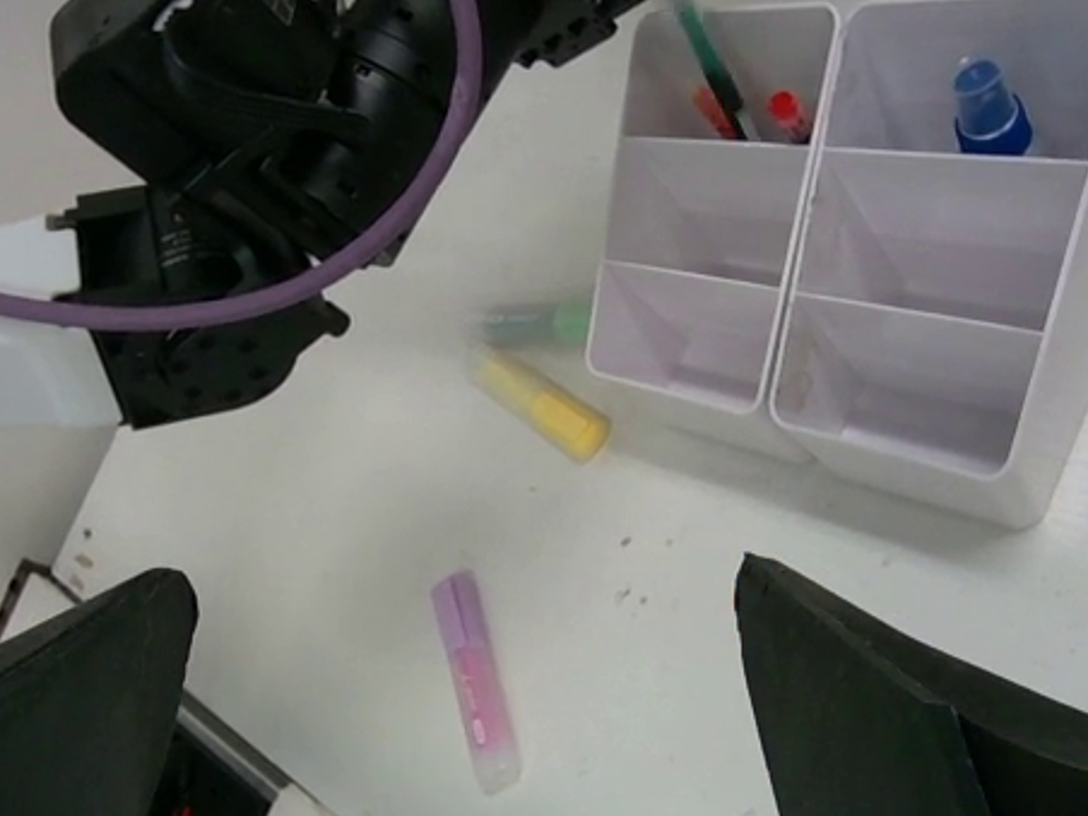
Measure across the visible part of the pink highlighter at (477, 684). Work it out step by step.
Actual size: about 11.7 cm
Edge pixels: (450, 575), (503, 788)
Size in the image = sqrt((503 - 450)^2 + (788 - 575)^2) = 219 px
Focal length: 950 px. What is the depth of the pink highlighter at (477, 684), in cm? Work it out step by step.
Depth = focal length * actual size / size in the image = 950 * 11.7 / 219 = 50.8 cm
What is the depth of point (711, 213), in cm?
45.1
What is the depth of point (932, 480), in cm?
35.6
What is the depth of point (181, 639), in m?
0.144
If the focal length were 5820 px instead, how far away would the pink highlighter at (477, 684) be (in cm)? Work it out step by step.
Depth = focal length * actual size / size in the image = 5820 * 11.7 / 219 = 310.9 cm
